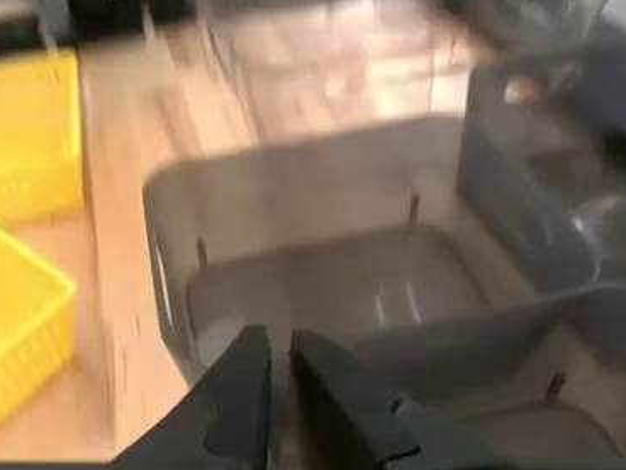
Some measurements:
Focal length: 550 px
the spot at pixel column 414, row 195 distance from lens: 0.37 m
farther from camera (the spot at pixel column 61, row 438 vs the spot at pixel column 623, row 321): The spot at pixel column 623, row 321
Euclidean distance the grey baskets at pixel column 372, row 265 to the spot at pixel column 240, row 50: 0.32 m
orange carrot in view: 0
